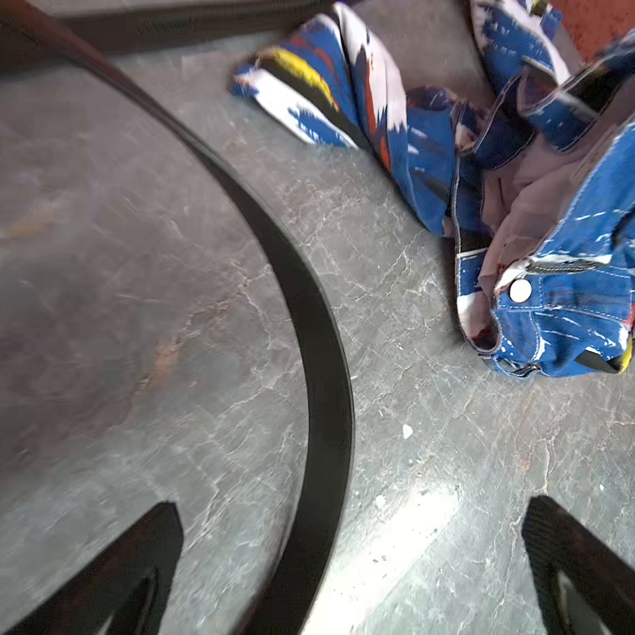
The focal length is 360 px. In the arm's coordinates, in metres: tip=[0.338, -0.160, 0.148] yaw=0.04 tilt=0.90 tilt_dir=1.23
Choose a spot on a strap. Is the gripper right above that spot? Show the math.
Strap: pixel (278, 614)
Going straight down, the gripper lands at: (257, 481)
Offset right in the image ≈ 0.016 m
Offset up in the image ≈ -0.065 m
Image right, in the arm's axes = (cos(yaw), sin(yaw)) = (cos(0.04), sin(0.04)) = (0.999, 0.040)
Image up, in the arm's axes = (-sin(yaw), cos(yaw)) = (-0.040, 0.999)
Move = offset right × image right + offset up × image up = 0.016 × (0.999, 0.040) + (-0.065) × (-0.040, 0.999) = (0.019, -0.064) m
Goal = tip + move = (0.338, -0.160) + (0.019, -0.064) = (0.357, -0.224) m
Length of the move = √(0.019² + (-0.064)²) = 0.067 m
Lined up (within 0.02 m)? 0.067 ≥ 0.02, so no
